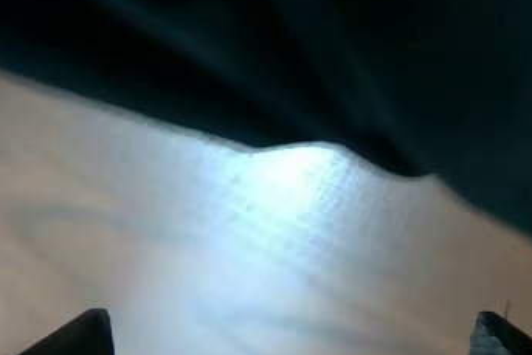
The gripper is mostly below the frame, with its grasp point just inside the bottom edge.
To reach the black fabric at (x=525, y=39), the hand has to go right.
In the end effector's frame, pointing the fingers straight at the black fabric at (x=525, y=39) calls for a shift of 5.7 centimetres right and 4.8 centimetres up.
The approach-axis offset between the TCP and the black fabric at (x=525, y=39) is 5.4 centimetres.
